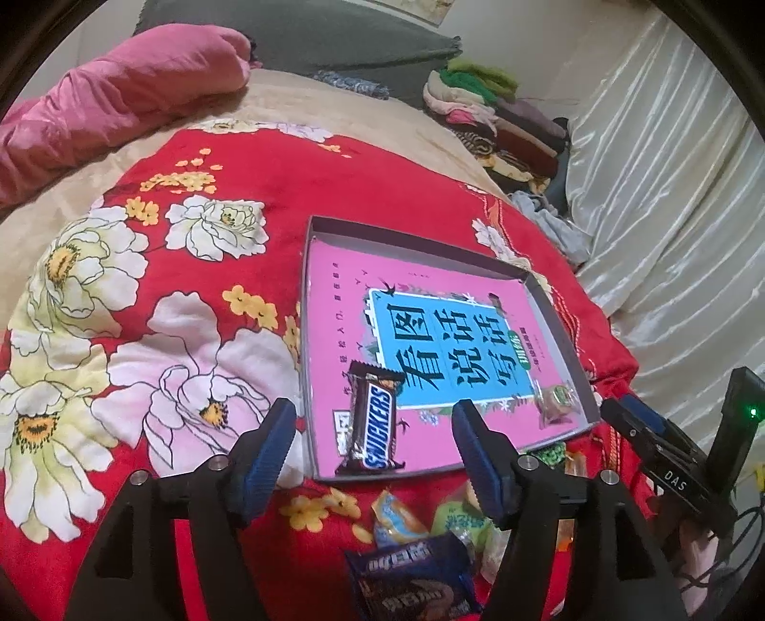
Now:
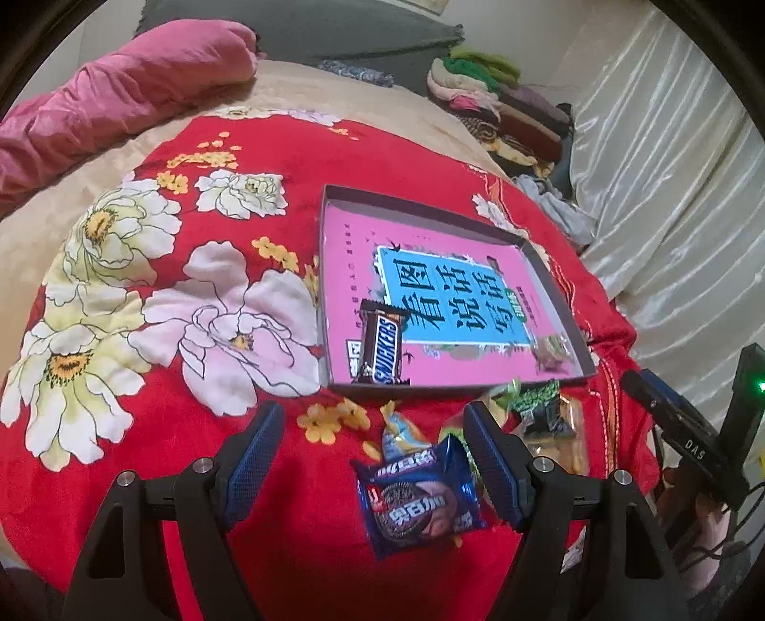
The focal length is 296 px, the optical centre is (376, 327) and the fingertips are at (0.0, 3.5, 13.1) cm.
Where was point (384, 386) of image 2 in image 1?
[376, 475]
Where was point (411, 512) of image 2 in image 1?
[405, 601]
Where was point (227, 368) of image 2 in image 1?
[196, 456]
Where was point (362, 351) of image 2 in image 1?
[351, 426]
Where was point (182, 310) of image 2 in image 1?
[149, 371]
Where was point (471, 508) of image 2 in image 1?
[467, 595]
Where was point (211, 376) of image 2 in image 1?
[179, 465]
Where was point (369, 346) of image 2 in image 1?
[359, 423]
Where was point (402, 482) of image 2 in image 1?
[395, 578]
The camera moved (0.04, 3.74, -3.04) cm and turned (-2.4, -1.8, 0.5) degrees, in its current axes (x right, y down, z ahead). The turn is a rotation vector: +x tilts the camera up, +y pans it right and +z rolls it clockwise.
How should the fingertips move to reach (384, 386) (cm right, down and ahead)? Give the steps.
Same point in image 1: (376, 475)
Lens distortion: too large to triangulate
Depth by eye ~ 17.5 cm
Right of the camera = (x - centre x) * depth / focal length = (384 - 376) * 17.5 / 296 = 0.5 cm
Down from the camera = (y - centre y) * depth / focal length = (386 - 327) * 17.5 / 296 = 3.5 cm
From the fingertips = (right, down, depth) - fingertips = (0.5, 3.5, 17.5) - (0.0, 3.5, 13.1) = (0.5, 0.0, 4.4) cm
Between the fingers? no
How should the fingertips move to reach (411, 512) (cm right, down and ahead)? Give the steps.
Same point in image 1: (405, 601)
Lens distortion: too large to triangulate
Depth by eye ~ 13.9 cm
Right of the camera ~ 1.9 cm
Down from the camera ~ 10.2 cm
From the fingertips = (right, down, depth) - fingertips = (1.9, 10.2, 13.9) - (0.0, 3.5, 13.1) = (1.9, 6.7, 0.8) cm
Between the fingers? no
